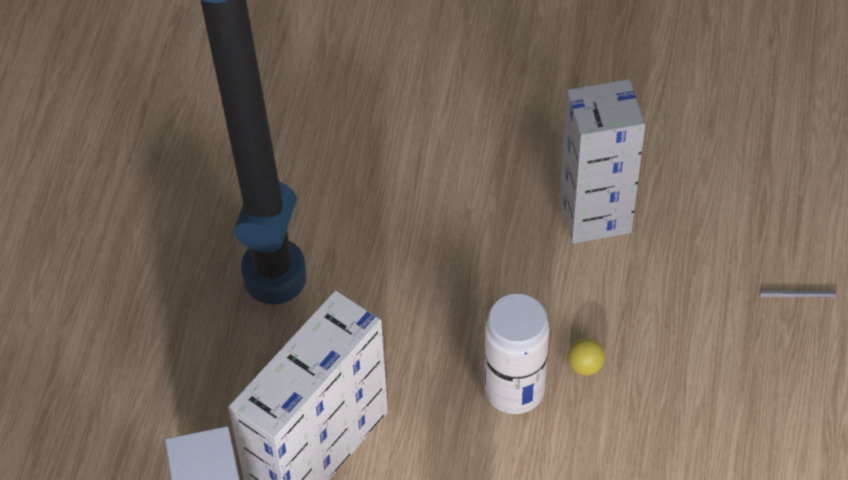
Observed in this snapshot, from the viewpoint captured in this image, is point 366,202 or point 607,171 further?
point 366,202

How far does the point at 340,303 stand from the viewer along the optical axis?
1.96 metres

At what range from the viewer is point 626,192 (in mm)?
2152

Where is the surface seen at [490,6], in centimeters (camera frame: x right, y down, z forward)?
(8.1, -28.4, 240.8)

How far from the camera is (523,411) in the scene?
82.40 inches

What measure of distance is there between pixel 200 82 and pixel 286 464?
0.60 metres

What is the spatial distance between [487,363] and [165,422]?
0.35 meters

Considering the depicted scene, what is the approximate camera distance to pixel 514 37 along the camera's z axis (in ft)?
7.81

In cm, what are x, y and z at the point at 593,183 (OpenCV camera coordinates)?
(18.2, -6.1, 212.5)

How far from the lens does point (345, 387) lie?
1960mm

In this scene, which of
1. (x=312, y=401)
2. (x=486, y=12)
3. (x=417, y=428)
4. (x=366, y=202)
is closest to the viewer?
(x=312, y=401)

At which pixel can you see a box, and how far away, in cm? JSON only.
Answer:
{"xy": [601, 160], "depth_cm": 209.2}

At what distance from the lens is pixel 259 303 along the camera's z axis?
85.94 inches

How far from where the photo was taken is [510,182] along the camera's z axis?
2265mm

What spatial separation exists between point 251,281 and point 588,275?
0.37m

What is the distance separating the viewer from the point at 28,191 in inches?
89.40

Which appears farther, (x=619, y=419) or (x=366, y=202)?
(x=366, y=202)

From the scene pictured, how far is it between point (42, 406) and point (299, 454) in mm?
331
